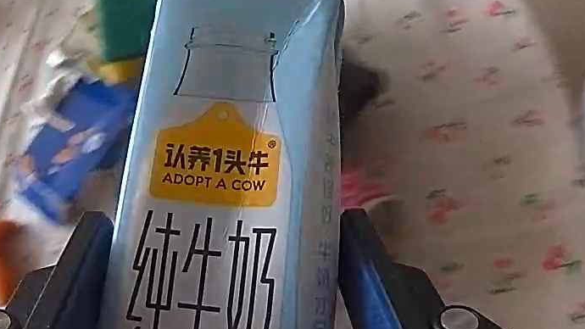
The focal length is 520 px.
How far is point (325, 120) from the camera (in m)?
0.112
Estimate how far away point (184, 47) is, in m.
0.121
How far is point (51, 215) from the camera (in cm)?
32.6
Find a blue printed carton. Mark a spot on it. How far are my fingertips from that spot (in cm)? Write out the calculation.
Where the fingertips would meet: pixel (230, 234), depth ≈ 12.9 cm
Blue printed carton: pixel (220, 291), depth ≈ 9.6 cm
Forward = object depth - fingertip depth = 9.6 - 12.9 = -3.3 cm
Right of the fingertips ≈ -0.2 cm
Down from the fingertips ≈ 0.2 cm
Total distance = √(forward² + right² + down²) = √((-3.3)² + (-0.2)² + 0.2²) = 3.3 cm
